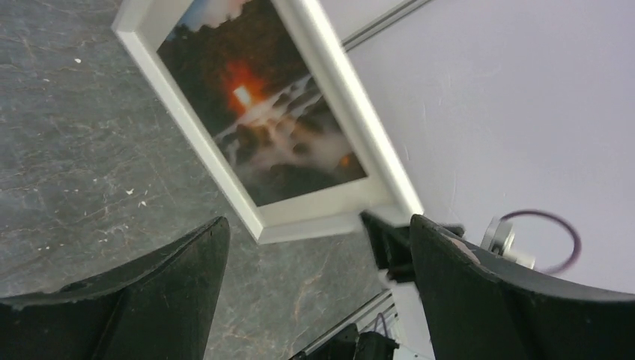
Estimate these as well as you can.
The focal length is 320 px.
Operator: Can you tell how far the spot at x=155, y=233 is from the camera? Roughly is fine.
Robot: 48cm
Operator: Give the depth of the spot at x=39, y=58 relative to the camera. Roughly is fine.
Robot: 43cm
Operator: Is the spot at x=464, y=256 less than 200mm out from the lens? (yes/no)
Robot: yes
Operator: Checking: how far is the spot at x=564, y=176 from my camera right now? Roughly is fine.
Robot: 67cm
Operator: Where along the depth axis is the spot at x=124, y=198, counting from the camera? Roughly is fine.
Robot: 46cm
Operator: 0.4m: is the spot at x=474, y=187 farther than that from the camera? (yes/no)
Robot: yes
